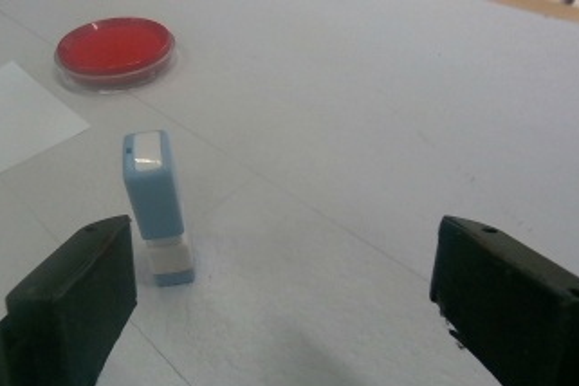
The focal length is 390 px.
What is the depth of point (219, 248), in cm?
17.0
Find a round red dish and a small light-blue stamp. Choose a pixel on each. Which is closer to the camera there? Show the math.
Round red dish: pixel (116, 51), depth ≈ 26.0 cm
Small light-blue stamp: pixel (157, 206), depth ≈ 12.3 cm
Depths: 12.3 < 26.0
Closer: small light-blue stamp
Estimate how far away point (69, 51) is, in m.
0.260
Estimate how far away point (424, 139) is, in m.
0.216
